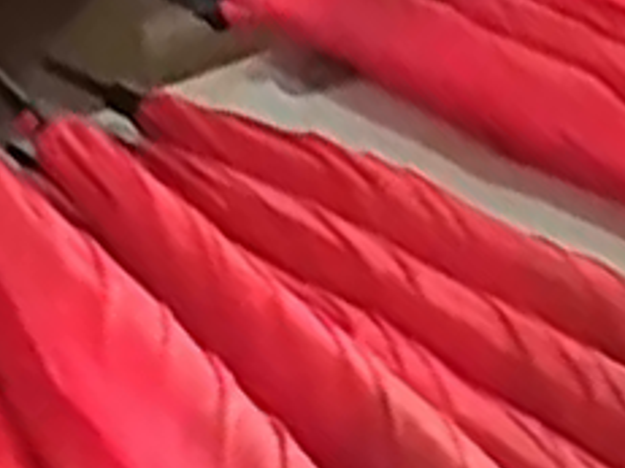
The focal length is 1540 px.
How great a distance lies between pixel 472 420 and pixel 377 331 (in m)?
0.07

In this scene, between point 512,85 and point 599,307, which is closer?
point 599,307

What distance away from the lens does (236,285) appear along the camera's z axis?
0.71 metres

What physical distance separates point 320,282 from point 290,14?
33.4 cm

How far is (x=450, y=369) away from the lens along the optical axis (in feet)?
2.30

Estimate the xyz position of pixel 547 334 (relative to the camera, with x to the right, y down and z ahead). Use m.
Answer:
(0.108, 0.046, 0.699)

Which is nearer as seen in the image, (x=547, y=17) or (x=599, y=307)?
(x=599, y=307)

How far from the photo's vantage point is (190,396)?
633 mm

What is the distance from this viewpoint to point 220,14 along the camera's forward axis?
107.2 centimetres

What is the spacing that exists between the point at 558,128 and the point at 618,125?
0.121 feet

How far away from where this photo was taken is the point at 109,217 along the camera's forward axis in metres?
0.78

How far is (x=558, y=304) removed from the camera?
28.44 inches

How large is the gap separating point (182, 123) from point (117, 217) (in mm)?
146

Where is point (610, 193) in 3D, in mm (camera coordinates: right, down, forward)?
(167, -23, 857)

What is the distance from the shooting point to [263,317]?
68.6cm

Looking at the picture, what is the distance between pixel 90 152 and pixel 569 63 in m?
0.29

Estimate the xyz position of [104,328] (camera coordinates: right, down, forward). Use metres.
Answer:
(-0.088, 0.041, 0.672)

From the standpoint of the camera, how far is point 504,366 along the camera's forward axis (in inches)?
27.27

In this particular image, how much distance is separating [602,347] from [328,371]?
0.430 ft

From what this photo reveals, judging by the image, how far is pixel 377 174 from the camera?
2.694 feet
